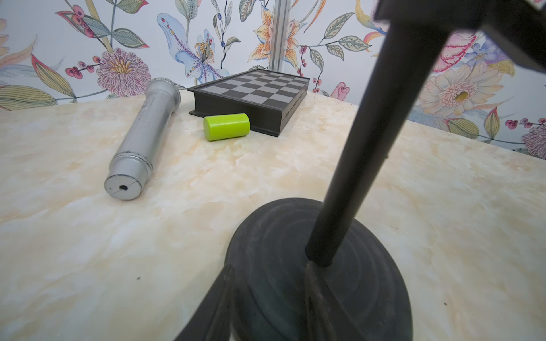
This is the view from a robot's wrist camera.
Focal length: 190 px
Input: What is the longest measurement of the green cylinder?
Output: 6.0 centimeters
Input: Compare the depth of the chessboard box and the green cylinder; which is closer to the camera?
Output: the green cylinder
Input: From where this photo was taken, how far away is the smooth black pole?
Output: 4.9 centimeters
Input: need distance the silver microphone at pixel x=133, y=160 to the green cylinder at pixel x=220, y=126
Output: 10.7 centimeters
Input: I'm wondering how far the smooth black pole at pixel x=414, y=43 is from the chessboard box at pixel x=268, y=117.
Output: 24.2 centimeters
